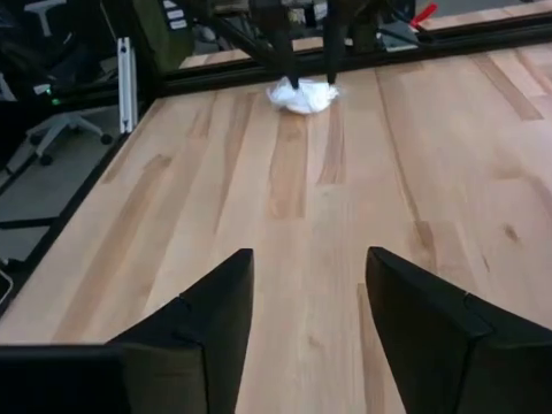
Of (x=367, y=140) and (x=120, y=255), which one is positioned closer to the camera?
(x=120, y=255)

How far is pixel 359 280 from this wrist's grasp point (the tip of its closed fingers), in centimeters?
19.8

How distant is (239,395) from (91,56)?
292.7 centimetres

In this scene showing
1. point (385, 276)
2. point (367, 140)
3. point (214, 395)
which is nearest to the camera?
point (214, 395)

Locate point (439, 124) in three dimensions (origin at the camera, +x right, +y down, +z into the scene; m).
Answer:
(0.192, -0.096, 0.434)

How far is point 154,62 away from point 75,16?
2.417m

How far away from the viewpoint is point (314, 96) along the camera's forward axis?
1.647 feet

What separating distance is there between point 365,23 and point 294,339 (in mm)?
472

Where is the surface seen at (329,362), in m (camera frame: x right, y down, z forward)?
(0.036, 0.105, 0.252)

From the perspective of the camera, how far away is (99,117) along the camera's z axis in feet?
8.834

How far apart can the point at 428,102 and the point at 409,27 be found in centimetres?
18.4

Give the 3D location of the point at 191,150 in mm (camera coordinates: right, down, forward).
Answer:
(-112, -76, 500)

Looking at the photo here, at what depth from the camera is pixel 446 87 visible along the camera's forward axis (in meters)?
0.494

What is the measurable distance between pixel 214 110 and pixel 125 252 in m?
0.285

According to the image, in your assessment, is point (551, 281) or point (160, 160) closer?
point (551, 281)

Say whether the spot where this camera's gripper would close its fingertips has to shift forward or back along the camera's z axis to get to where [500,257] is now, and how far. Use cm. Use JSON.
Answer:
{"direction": "forward", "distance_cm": 17.6}

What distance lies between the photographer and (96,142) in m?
2.498

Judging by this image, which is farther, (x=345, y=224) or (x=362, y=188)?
(x=362, y=188)

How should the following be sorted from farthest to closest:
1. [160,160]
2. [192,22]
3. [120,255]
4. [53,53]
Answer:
[53,53] > [192,22] > [160,160] > [120,255]

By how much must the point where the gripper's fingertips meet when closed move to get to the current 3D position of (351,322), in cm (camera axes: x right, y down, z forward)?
(4.2, 6.6, 16.1)

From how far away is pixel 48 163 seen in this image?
2.383 metres

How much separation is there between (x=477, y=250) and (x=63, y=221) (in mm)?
427

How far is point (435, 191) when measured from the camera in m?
0.353

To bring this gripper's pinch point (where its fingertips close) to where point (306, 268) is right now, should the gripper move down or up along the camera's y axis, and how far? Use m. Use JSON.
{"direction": "down", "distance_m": 0.034}

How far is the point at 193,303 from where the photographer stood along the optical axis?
72 mm

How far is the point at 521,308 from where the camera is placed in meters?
0.252

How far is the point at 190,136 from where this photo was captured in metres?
0.528
